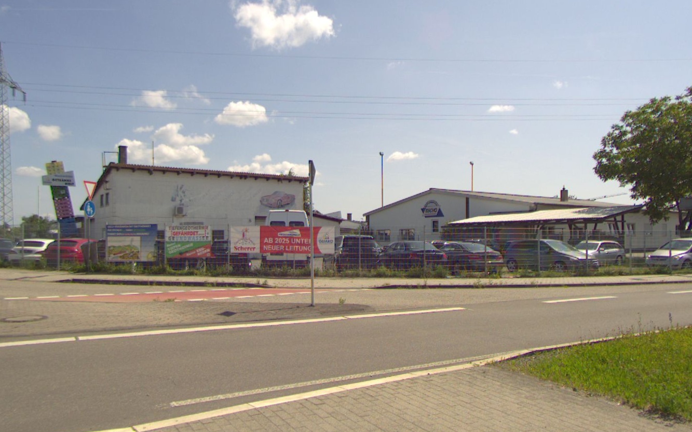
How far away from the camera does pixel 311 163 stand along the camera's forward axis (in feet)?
35.1

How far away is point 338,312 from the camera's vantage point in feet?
31.8

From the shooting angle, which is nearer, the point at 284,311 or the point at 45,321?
the point at 45,321

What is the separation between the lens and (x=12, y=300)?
33.7 ft

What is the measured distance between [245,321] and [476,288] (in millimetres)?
8441

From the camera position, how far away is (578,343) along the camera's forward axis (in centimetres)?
675

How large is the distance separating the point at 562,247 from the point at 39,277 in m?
20.4

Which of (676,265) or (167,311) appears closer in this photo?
(167,311)

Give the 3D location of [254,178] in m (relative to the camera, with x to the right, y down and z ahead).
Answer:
(-6.66, -2.59, 36.76)

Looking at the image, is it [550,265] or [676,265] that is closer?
[550,265]

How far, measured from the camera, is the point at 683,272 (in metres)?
21.0

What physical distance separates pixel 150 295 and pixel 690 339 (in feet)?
33.6

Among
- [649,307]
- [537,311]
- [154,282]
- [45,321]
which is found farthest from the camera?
[154,282]

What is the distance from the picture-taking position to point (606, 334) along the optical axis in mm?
7151

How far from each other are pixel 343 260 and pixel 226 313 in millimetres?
11033

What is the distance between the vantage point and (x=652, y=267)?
23.6 meters

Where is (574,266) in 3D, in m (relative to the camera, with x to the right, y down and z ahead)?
(9.62, 2.09, 22.16)

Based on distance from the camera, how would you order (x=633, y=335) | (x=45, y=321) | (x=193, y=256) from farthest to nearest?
(x=193, y=256) > (x=45, y=321) > (x=633, y=335)

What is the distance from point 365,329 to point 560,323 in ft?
11.7

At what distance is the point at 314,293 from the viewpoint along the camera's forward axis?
12786 millimetres

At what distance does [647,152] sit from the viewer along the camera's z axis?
34.3 metres

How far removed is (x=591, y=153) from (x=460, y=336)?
3614 cm

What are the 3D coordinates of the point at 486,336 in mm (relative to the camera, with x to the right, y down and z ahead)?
(2054, 1708, 7586)
